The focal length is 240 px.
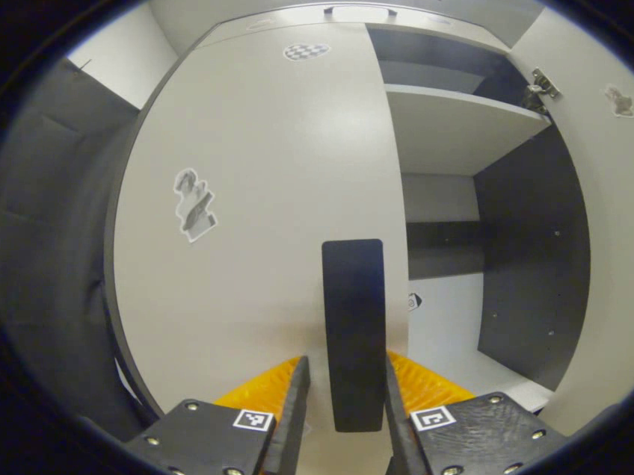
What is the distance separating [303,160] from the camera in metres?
0.159

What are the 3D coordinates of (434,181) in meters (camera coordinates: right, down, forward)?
(0.241, -0.132, 0.438)

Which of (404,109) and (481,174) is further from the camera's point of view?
(481,174)

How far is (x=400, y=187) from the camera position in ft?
0.487

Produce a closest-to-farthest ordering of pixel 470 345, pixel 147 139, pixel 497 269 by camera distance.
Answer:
pixel 147 139 → pixel 497 269 → pixel 470 345

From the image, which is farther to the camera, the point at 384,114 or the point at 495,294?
the point at 495,294

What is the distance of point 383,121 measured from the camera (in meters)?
0.156

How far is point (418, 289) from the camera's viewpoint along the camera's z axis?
44.8cm

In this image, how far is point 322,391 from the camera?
0.459 feet

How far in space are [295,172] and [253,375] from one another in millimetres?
170

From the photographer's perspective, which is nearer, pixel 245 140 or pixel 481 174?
pixel 245 140

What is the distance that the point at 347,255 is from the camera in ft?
0.363

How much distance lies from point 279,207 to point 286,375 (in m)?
0.119

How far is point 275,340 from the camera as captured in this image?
14.7cm

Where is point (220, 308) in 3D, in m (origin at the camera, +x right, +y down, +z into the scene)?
(-0.070, 0.057, 0.153)

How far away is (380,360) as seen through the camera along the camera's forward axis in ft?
0.346

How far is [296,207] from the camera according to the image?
15.5 centimetres

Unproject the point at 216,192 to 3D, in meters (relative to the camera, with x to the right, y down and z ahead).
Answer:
(-0.075, -0.037, 0.163)

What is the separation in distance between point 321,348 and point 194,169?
178mm

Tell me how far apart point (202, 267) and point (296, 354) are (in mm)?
95

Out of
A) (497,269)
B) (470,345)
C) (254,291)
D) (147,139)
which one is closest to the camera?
(254,291)

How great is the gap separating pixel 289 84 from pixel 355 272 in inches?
7.49

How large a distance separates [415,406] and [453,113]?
1.031 feet
